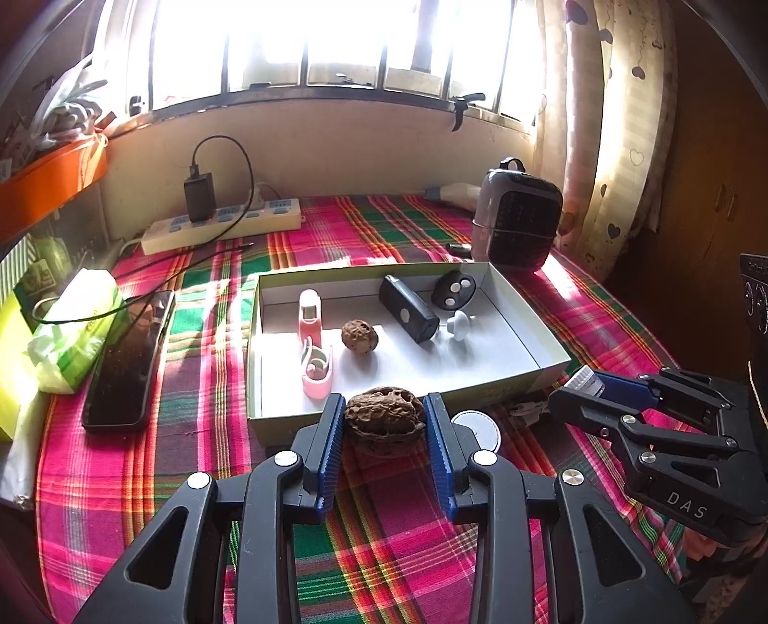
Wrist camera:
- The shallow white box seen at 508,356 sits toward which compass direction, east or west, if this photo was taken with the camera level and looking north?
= east
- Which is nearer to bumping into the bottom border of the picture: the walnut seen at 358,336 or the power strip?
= the walnut
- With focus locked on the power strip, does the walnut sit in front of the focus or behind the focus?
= in front of the focus
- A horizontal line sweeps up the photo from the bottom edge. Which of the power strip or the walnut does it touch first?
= the walnut
